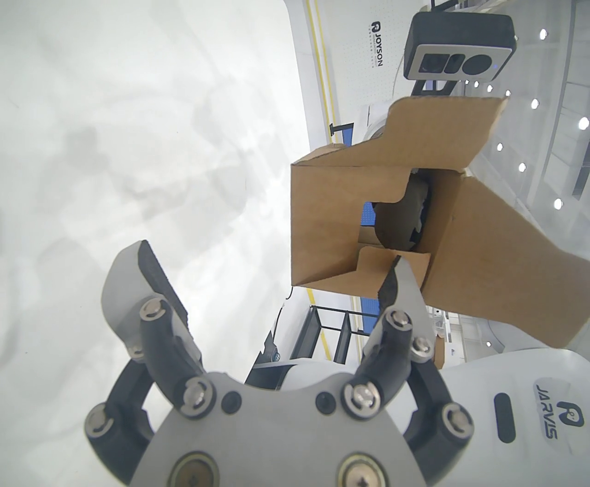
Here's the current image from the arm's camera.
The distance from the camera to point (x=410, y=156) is 0.090 meters.
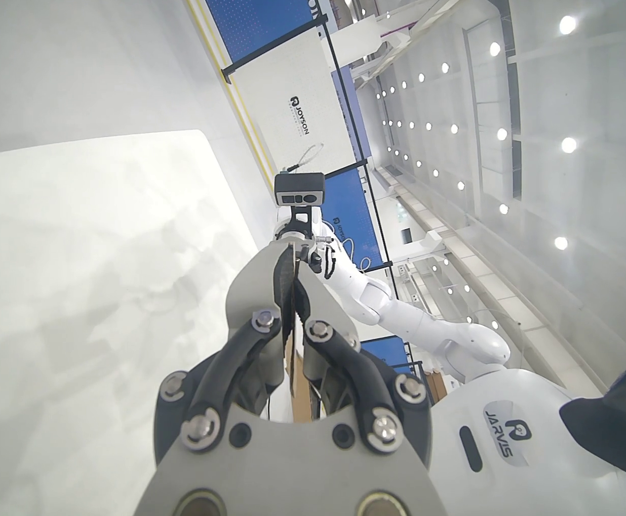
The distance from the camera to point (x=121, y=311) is 0.284 meters.
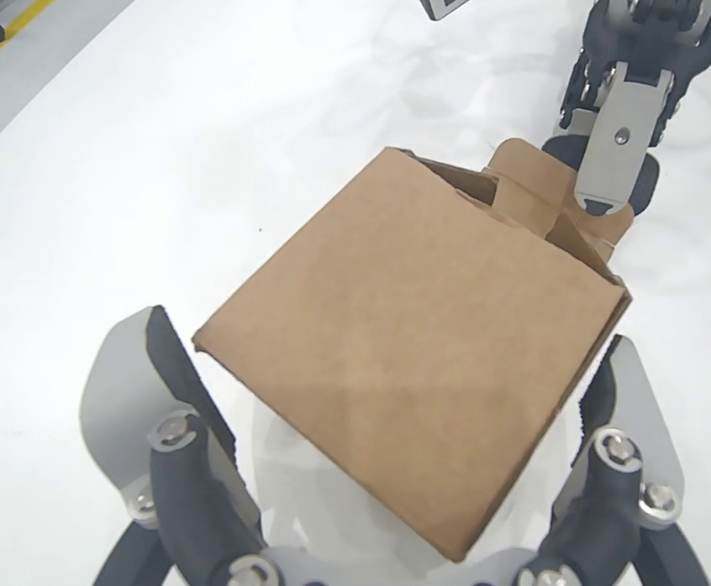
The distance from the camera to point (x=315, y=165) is 0.232 meters.
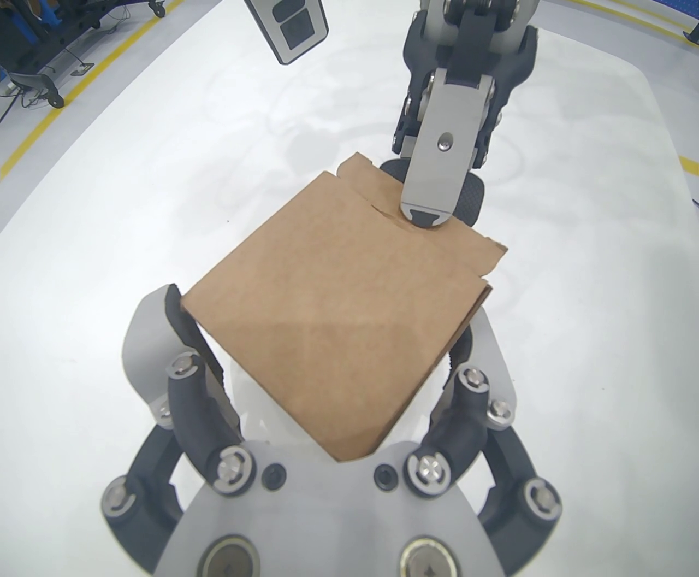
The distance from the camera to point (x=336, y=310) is 0.095 meters.
